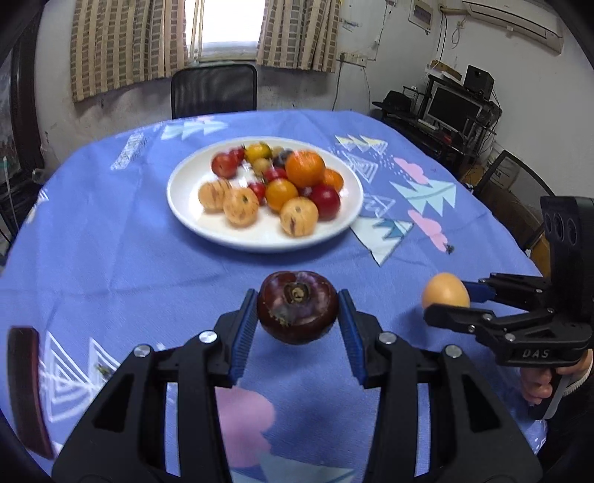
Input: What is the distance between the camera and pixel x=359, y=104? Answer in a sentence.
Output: Its depth is about 55.4 inches.
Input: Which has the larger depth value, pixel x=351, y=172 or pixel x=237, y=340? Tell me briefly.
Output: Pixel x=351, y=172, I'd say.
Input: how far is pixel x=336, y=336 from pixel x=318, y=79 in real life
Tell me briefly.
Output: Roughly 59.1 inches.
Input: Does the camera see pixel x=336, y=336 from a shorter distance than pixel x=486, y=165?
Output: yep
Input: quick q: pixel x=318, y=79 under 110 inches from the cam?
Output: yep
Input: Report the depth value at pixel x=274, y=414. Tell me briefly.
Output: Around 5.1 inches.
